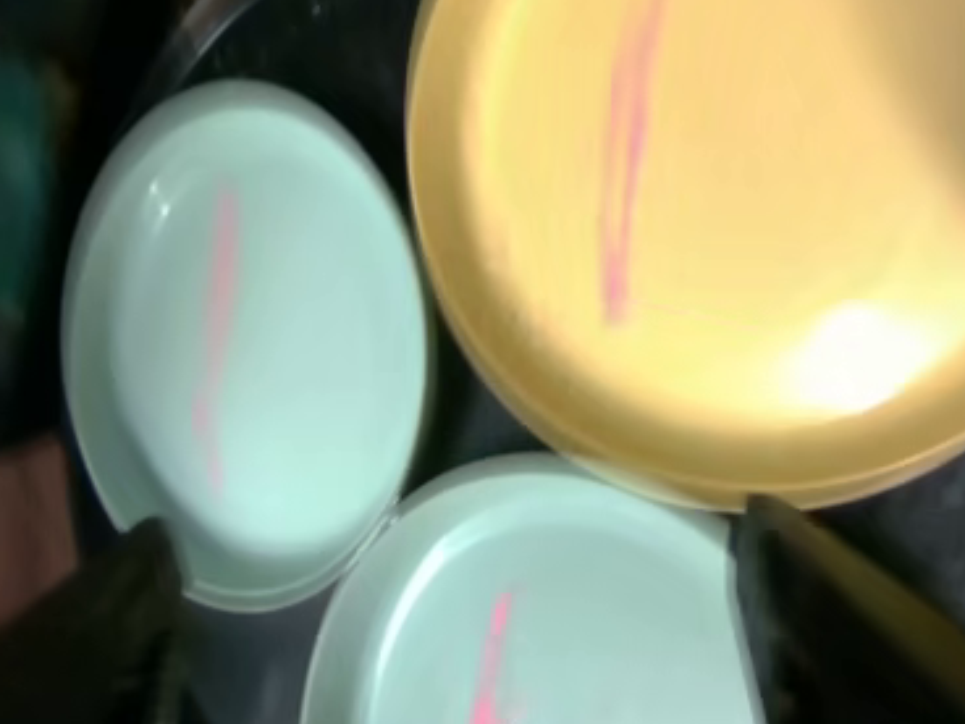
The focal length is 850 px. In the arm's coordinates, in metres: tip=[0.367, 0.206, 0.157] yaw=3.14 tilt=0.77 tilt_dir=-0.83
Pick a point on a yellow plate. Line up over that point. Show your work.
Yellow plate: at (798, 137)
Spot straight below the gripper: (761, 453)
Error right in the image ≈ 0.015 m
Error up in the image ≈ 0.080 m
Image right, in the arm's axes = (cos(yaw), sin(yaw)) = (cos(3.14), sin(3.14)) = (-1.000, 0.002)
Image up, in the arm's axes = (-sin(yaw), cos(yaw)) = (-0.002, -1.000)
Move = error right × image right + error up × image up = 0.015 × (-1.000, 0.002) + 0.080 × (-0.002, -1.000) = (-0.015, -0.080) m
Target = tip + move = (0.367, 0.206) + (-0.015, -0.080) = (0.352, 0.126) m
Distance to move = √((-0.015)² + (-0.080)²) = 0.081 m
Already lined up (within 0.02 m)? 0.081 ≥ 0.02, so no
